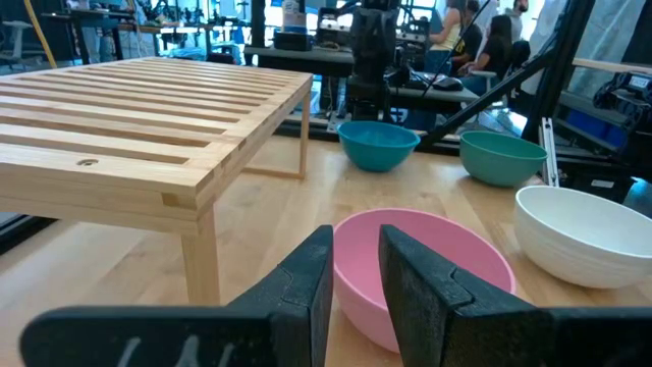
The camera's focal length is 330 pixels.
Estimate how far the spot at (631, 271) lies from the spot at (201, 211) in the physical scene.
38.6 cm
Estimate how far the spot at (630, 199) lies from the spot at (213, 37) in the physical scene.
363.2 cm
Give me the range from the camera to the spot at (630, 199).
75.3 cm
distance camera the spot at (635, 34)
290.2 cm
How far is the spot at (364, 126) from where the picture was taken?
66.8 cm
